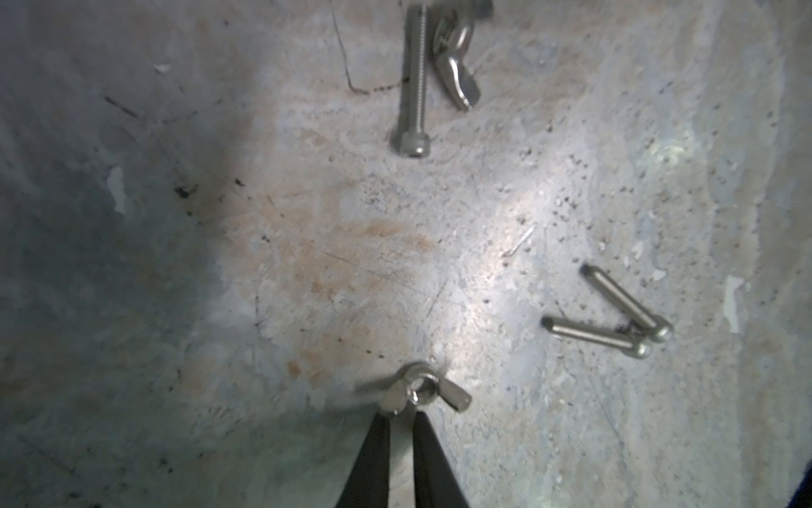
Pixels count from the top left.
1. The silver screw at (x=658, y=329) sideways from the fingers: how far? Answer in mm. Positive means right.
+90
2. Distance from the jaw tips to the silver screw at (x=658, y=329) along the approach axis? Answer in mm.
16
